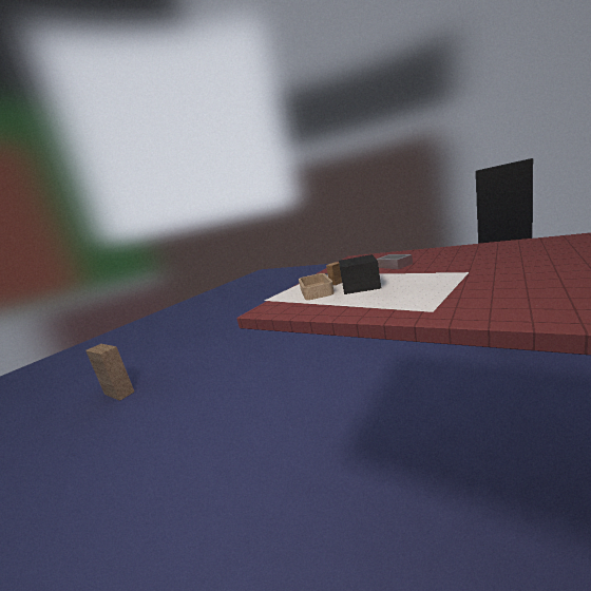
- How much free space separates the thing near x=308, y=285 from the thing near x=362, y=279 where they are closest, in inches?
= 0.9
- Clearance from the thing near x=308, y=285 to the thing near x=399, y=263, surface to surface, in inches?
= 7.2
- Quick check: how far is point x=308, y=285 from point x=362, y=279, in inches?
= 7.6
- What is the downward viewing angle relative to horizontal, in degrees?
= 15
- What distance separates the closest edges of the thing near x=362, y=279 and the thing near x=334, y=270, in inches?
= 0.6
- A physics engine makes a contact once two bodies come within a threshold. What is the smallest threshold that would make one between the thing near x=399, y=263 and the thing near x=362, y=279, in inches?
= 3.9
